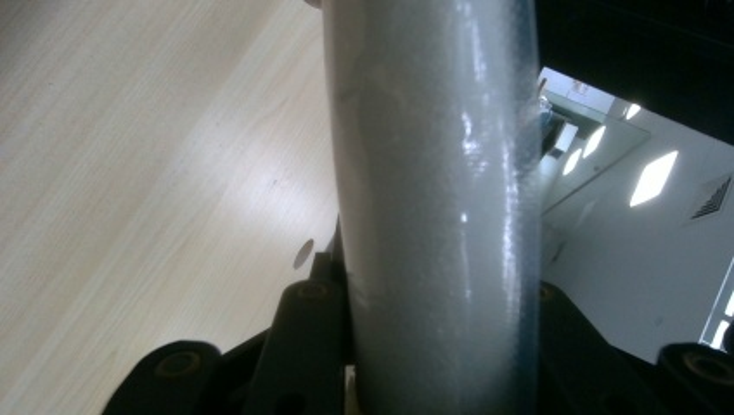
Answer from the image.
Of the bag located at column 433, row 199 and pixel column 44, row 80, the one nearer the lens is the bag located at column 433, row 199.
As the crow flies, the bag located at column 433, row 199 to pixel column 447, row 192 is 0.1in.
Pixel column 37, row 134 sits 6.5in from the camera.
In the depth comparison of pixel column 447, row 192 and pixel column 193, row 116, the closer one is pixel column 447, row 192.
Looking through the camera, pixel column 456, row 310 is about 2.5in away.
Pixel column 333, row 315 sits 2.8in from the camera.
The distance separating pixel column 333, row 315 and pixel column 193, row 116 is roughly 8.4in.
